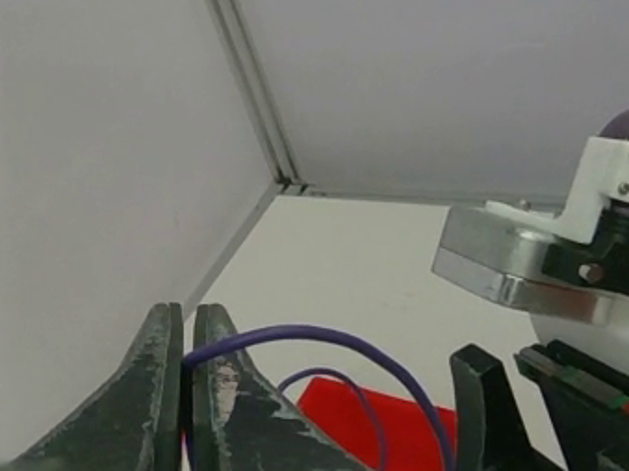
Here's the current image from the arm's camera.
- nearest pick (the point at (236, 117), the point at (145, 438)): The point at (145, 438).
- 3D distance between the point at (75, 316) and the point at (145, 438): 31.6 in.
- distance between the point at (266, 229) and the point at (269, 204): 2.1 in.
